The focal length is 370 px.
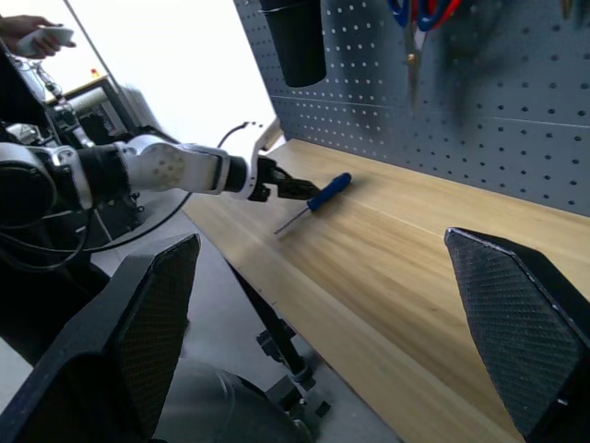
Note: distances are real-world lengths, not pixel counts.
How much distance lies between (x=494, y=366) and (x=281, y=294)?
355 mm

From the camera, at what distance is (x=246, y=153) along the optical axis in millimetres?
481

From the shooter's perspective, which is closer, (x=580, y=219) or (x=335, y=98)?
(x=580, y=219)

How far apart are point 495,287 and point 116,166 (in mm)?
373

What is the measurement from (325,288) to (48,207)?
0.950 feet

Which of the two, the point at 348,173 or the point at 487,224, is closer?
the point at 487,224

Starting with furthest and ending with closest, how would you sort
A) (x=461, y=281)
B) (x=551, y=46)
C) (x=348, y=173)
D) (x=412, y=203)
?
(x=348, y=173), (x=412, y=203), (x=551, y=46), (x=461, y=281)

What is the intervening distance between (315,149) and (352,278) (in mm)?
390

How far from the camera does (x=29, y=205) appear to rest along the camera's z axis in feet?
1.063

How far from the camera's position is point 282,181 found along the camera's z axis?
1.705 feet

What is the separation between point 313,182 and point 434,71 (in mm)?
270

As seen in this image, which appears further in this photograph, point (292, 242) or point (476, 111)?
point (292, 242)

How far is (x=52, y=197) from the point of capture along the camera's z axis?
33.2 cm

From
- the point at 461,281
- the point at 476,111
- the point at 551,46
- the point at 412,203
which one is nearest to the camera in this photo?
the point at 461,281

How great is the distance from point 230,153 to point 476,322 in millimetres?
436

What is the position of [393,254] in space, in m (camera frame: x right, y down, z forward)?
(0.119, 0.036, 0.412)

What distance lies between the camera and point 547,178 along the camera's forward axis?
1.206ft

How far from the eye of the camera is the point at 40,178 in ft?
1.053

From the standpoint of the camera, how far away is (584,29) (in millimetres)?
271

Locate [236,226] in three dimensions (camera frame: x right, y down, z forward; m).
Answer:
(-0.086, 0.007, 0.601)

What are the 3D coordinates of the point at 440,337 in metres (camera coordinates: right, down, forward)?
(0.131, 0.099, 0.311)

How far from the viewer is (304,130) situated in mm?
778

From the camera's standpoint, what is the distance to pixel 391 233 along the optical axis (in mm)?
442
